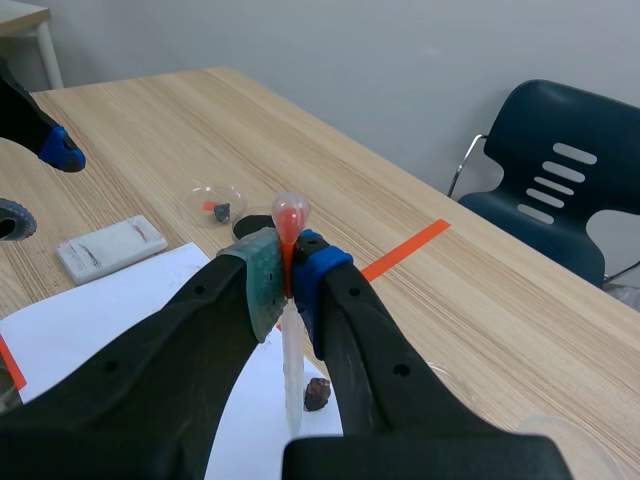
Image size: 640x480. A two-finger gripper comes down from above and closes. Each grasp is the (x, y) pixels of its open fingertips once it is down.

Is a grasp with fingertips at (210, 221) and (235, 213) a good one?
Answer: Yes

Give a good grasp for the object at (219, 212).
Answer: [[206, 218], [238, 218]]

